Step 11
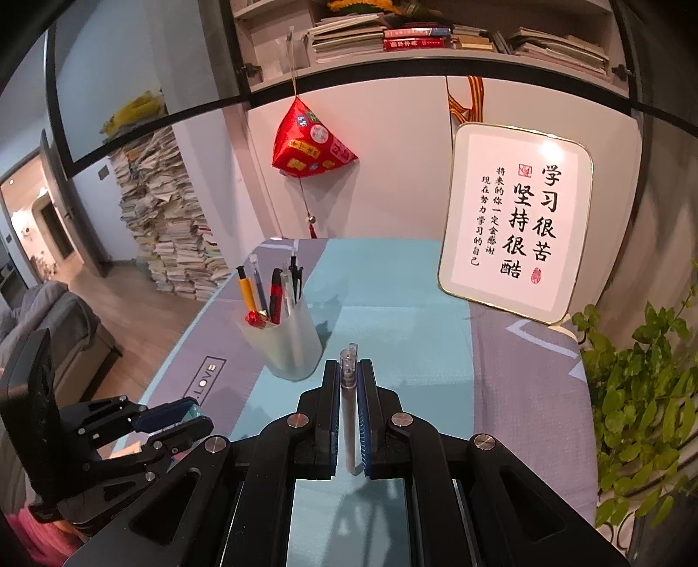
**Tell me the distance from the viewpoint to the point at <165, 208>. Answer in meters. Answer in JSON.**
{"estimate_m": 0.992}

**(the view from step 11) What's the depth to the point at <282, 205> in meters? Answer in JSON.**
{"estimate_m": 0.768}

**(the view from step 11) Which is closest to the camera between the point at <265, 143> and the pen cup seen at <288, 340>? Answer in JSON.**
{"estimate": "pen cup seen at <288, 340>"}

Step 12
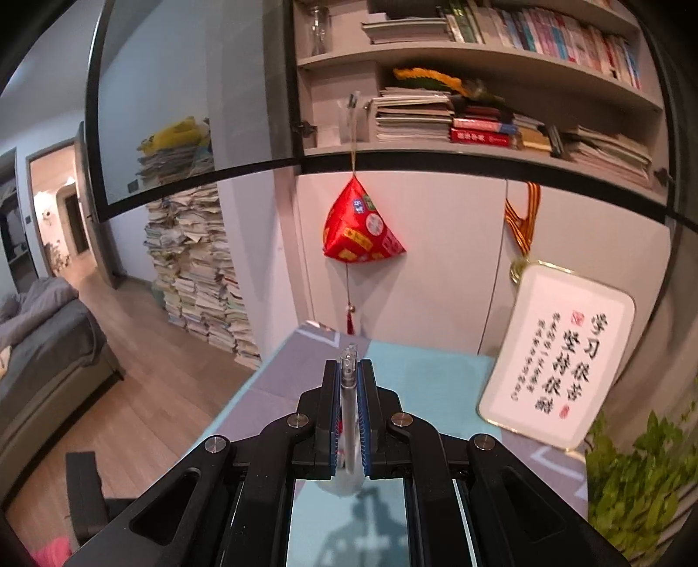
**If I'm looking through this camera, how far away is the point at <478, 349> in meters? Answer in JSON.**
{"estimate_m": 0.689}

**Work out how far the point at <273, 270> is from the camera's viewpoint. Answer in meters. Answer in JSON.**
{"estimate_m": 0.764}

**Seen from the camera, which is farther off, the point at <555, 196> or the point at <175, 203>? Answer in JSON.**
{"estimate": "point at <175, 203>"}

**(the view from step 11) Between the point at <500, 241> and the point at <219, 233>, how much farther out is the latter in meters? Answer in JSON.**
{"estimate_m": 0.539}

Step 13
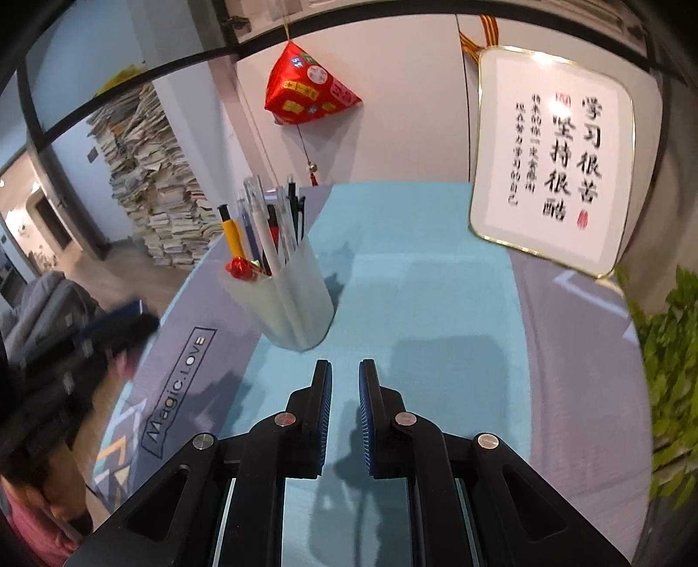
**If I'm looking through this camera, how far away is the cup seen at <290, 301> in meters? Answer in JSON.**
{"estimate_m": 0.194}

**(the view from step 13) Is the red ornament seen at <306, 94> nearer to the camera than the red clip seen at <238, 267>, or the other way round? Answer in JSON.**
{"estimate": "red clip"}

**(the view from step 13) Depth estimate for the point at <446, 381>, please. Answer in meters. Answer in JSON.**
{"estimate_m": 0.195}

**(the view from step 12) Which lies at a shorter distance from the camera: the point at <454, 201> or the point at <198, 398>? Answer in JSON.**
{"estimate": "point at <454, 201>"}

